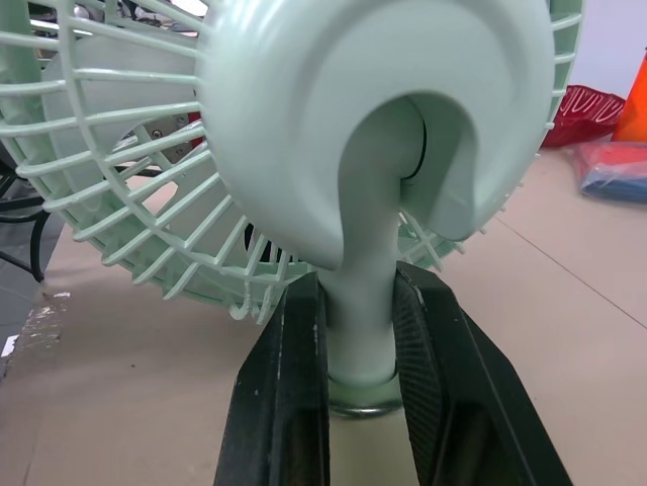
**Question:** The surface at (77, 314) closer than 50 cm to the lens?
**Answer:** yes

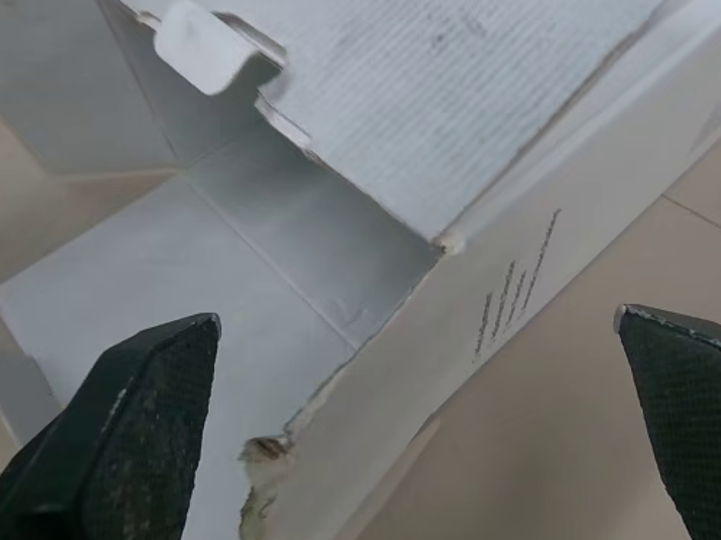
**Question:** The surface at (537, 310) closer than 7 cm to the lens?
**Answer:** no

